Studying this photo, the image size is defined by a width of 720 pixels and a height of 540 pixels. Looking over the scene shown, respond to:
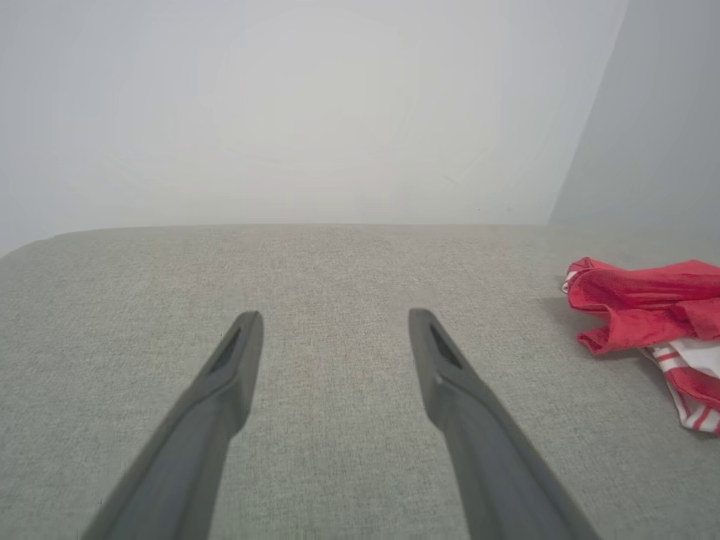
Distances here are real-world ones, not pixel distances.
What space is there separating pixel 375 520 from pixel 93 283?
0.32m

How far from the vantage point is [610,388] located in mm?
263

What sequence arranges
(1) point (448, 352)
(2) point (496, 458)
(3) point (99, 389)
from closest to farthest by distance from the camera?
1. (2) point (496, 458)
2. (1) point (448, 352)
3. (3) point (99, 389)

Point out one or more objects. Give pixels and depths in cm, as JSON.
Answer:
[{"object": "garment", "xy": [694, 315], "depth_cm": 25.9}]

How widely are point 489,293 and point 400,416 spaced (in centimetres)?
16.2

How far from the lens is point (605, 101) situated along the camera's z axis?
655mm

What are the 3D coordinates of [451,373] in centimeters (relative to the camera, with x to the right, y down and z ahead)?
(2.0, 2.2, 8.1)

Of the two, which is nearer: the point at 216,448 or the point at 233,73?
the point at 216,448

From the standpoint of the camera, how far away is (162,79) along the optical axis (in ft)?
1.71

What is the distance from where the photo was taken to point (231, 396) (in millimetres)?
77

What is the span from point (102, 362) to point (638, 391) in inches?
14.89

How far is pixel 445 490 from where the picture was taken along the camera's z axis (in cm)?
20.1

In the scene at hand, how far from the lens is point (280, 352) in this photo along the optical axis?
0.865 ft

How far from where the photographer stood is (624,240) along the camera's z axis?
0.49 meters

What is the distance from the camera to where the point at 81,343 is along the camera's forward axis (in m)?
0.26

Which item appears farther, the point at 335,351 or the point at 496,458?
the point at 335,351

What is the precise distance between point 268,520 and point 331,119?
56.3cm

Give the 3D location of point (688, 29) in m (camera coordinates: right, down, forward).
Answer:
(0.557, -0.407, 0.598)
